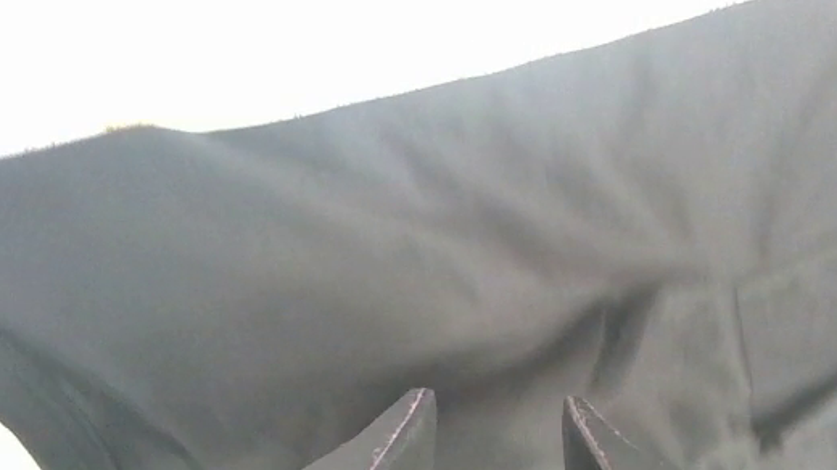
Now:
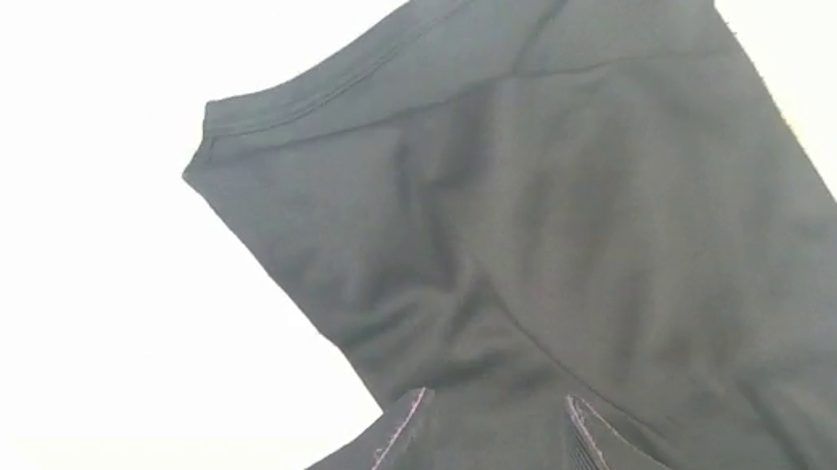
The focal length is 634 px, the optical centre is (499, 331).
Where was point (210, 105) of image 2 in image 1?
out of view
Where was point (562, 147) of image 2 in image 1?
out of view
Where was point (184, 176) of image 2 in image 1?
out of view
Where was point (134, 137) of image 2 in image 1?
out of view
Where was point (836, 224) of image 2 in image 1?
out of view
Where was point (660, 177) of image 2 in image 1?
out of view
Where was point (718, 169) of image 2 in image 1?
out of view
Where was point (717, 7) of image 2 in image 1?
out of view
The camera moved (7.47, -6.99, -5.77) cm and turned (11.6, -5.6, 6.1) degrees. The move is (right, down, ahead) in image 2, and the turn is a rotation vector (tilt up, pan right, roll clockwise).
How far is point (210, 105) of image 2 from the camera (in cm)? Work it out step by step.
In image 1: out of view, so can't triangulate
Estimated depth ≈ 23.6 cm
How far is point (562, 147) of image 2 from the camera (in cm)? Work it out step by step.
In image 1: out of view, so can't triangulate
Estimated depth ≈ 27.7 cm
